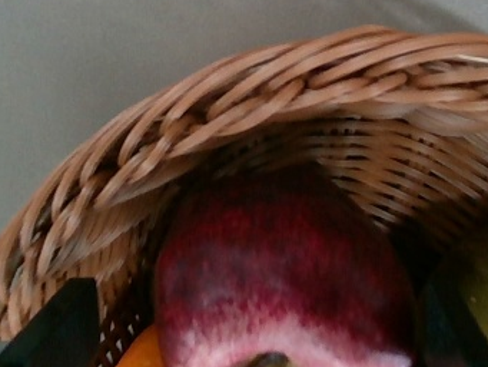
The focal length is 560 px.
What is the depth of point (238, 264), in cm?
13.4
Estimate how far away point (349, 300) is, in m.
0.134
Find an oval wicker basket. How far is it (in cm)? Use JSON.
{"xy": [450, 132], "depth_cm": 18.7}
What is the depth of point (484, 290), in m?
0.175
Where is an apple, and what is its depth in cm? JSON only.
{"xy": [286, 307], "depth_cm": 13.0}
